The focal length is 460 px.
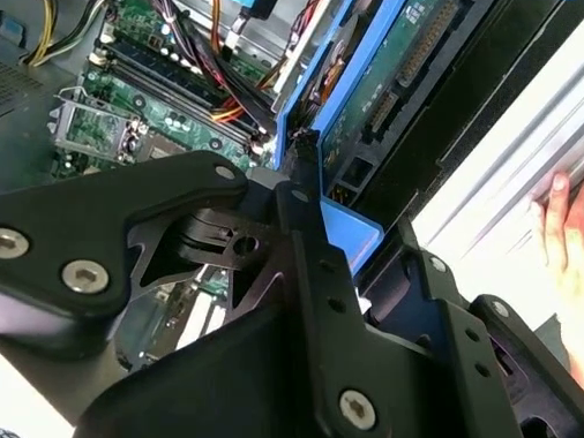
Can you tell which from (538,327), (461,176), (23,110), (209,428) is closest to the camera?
(209,428)

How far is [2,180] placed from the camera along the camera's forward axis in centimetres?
37.4

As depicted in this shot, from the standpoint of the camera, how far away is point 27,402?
0.205 feet

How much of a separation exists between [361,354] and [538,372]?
50 mm

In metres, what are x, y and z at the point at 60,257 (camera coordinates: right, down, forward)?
(-0.034, 0.006, 0.068)

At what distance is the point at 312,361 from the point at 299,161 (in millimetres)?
80

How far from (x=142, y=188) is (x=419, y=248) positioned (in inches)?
3.01

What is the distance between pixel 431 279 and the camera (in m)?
0.113

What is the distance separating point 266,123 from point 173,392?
0.921 ft

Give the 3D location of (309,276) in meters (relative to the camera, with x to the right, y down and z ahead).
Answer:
(0.003, 0.011, 0.085)

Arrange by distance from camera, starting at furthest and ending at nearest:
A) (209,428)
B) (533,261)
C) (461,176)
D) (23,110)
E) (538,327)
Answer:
(538,327)
(533,261)
(461,176)
(23,110)
(209,428)

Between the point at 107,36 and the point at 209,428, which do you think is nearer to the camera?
the point at 209,428

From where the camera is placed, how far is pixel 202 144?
0.422 meters

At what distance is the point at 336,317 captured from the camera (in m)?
0.079

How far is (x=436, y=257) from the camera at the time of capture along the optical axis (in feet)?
0.416

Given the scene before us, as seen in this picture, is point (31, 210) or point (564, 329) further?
point (564, 329)

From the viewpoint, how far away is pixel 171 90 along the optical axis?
1.261 feet

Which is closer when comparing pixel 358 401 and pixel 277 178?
pixel 358 401

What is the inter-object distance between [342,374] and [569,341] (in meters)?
0.517

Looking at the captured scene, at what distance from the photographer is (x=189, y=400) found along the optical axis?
61 mm

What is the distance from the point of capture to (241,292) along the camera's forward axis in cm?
10.9

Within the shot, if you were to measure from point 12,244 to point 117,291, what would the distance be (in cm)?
1.6

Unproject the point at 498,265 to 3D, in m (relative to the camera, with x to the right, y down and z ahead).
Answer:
(0.218, 0.049, 0.476)
